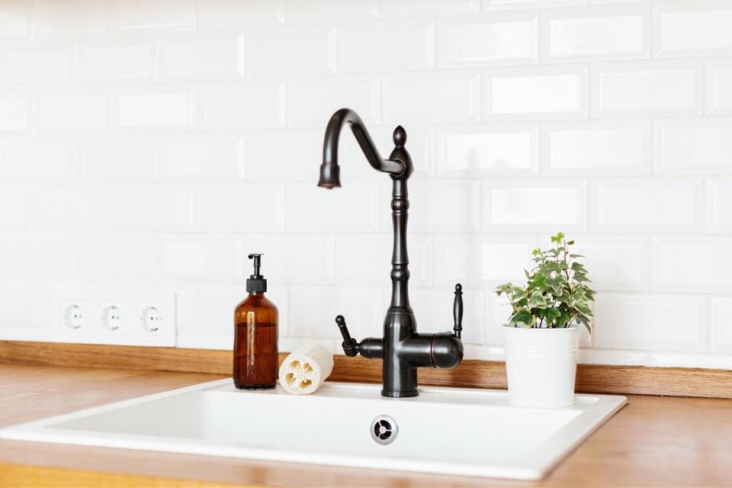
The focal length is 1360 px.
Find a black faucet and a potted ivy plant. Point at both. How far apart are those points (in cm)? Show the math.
Black faucet: pixel (398, 312), depth: about 211.4 cm
Potted ivy plant: pixel (546, 327), depth: about 204.0 cm
Gap across the image: about 22.2 cm
Depth gap = 211.4 - 204.0 = 7.4 cm
Distance = sqrt(gap across the image^2 + depth gap^2) = sqrt(22.2^2 + 7.4^2) = 23.4 cm
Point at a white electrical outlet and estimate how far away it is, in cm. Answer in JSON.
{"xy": [116, 316], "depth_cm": 246.1}
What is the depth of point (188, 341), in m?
2.42
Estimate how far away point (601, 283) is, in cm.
219.5
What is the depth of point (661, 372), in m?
2.15
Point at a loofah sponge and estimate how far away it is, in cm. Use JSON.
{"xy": [306, 369], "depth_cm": 213.5}
